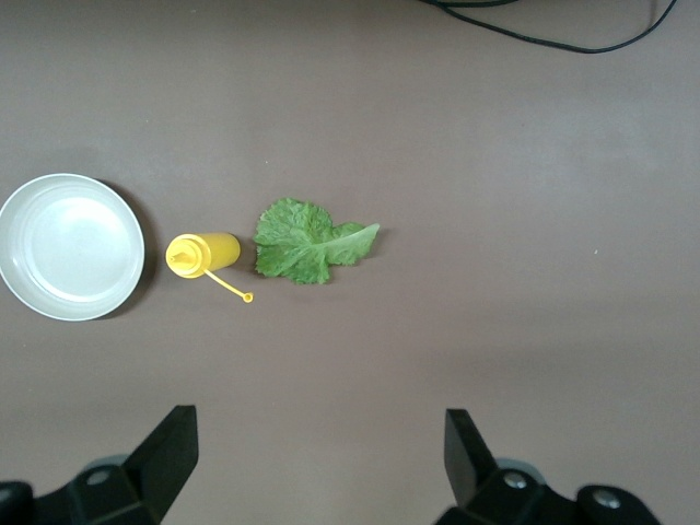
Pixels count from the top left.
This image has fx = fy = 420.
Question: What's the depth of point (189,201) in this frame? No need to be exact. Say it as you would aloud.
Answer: fifty-eight centimetres

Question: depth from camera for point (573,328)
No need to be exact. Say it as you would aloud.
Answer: sixty-one centimetres

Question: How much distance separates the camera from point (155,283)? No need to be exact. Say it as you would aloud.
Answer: fifty-nine centimetres

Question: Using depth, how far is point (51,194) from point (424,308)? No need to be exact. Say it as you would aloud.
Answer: fifty-three centimetres

